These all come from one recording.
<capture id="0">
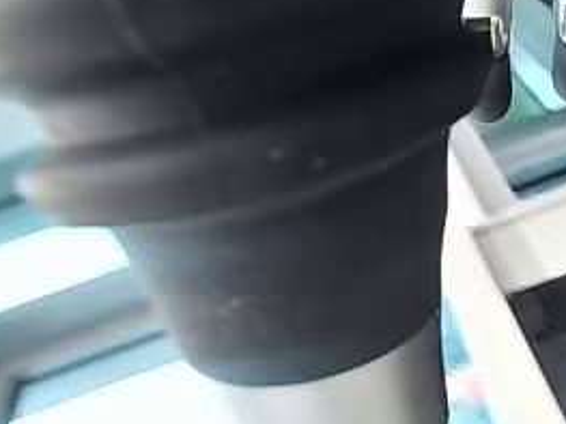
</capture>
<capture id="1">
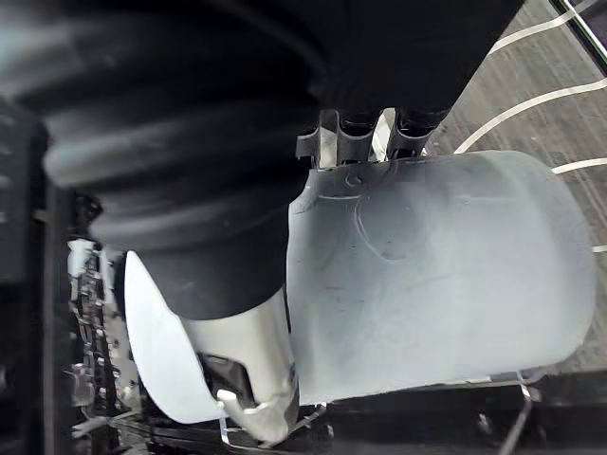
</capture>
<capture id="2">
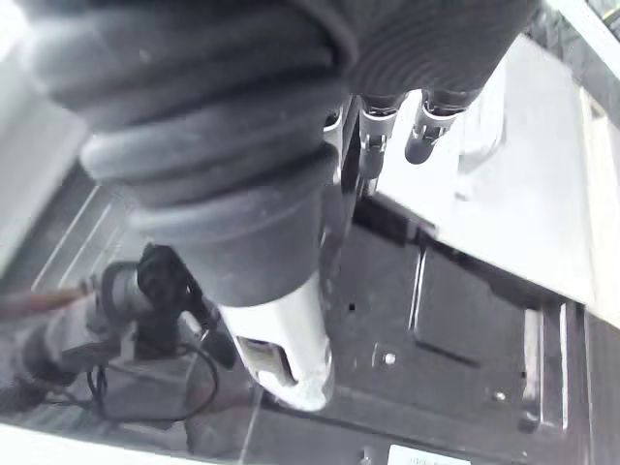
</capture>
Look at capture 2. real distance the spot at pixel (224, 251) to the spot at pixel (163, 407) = 4.0 inches
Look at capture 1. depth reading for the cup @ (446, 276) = 3.7 inches
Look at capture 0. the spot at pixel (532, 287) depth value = 21.8 inches
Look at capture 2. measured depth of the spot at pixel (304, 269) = 2.7 inches
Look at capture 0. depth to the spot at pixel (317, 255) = 2.5 inches
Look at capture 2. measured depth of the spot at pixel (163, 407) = 4.8 inches
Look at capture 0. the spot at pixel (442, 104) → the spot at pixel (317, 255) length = 0.7 inches
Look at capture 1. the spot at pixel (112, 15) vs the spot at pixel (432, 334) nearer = the spot at pixel (112, 15)
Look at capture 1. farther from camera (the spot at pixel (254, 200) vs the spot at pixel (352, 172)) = the spot at pixel (352, 172)
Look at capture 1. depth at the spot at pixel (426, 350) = 3.7 inches
